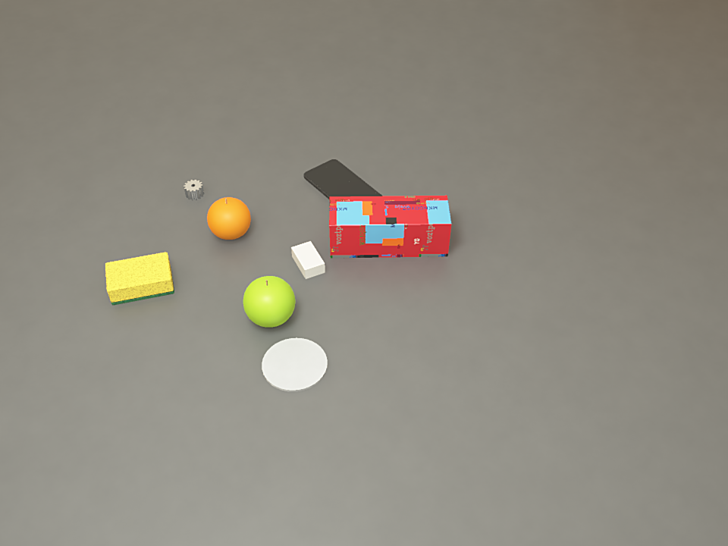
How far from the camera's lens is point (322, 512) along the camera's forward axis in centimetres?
97.6

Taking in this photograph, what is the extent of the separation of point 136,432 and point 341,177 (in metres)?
0.60

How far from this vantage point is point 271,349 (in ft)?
3.78

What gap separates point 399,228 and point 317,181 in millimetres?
242

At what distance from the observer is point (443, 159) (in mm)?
1478

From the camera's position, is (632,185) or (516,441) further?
(632,185)

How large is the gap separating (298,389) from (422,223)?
0.34m

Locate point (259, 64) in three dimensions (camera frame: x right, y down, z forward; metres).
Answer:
(-0.230, -0.459, 1.712)

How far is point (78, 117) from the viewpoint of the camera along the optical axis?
1570mm

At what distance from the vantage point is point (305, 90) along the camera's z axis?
1642 millimetres

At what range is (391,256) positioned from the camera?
1291 millimetres

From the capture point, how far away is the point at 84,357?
3.758 ft

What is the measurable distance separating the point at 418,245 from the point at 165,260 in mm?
408

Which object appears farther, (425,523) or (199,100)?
(199,100)

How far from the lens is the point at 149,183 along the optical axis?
1.43 metres

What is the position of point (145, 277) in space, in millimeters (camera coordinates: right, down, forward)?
(-339, 8, 1210)
